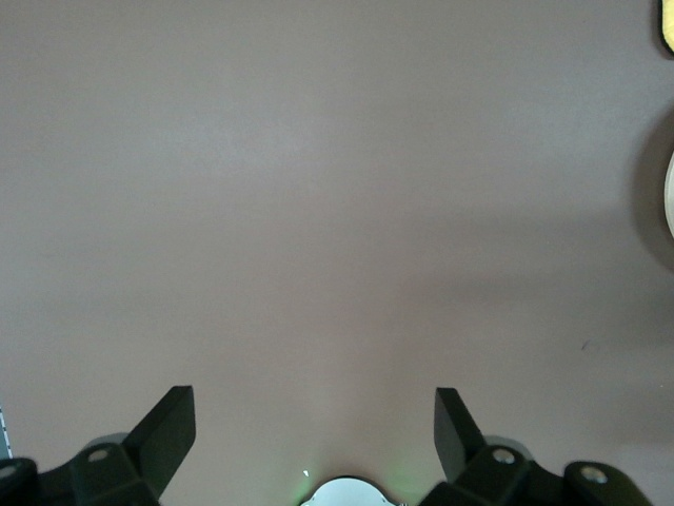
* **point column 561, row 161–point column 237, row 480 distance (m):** 0.76
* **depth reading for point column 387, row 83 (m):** 0.58
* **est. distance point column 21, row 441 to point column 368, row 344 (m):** 0.69
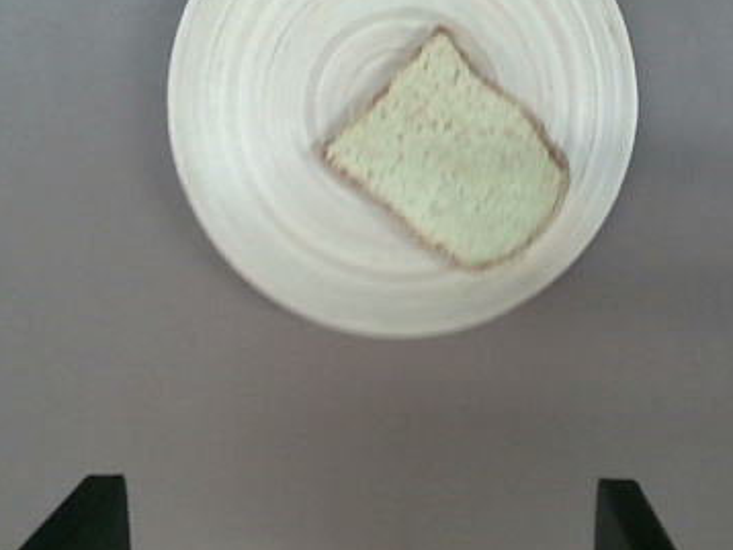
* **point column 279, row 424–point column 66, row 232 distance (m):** 0.20
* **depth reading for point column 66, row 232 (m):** 0.55
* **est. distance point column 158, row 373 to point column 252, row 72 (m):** 0.22
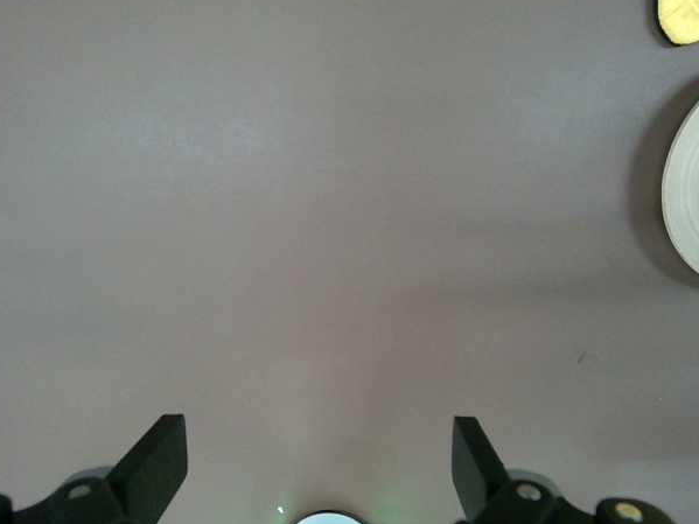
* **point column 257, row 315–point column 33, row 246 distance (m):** 0.33
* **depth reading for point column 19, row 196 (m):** 0.62
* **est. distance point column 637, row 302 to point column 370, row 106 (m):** 0.46
